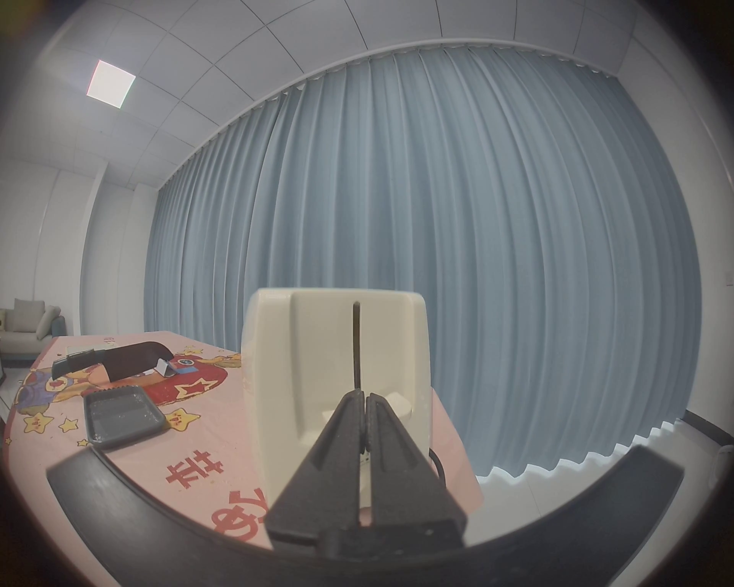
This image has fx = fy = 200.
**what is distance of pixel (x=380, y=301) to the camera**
4.9 inches

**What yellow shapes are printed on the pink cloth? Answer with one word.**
Stars

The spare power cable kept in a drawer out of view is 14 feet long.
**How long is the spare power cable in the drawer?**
14 feet

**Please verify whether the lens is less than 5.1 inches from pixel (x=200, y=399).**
nope

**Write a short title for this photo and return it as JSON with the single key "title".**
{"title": "Gripper Facing a Cream Toaster"}

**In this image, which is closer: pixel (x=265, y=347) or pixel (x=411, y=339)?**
pixel (x=265, y=347)

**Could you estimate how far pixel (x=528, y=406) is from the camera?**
26.1 inches

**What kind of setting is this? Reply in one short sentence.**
It is an indoor room with pale walls and a panelled ceiling.

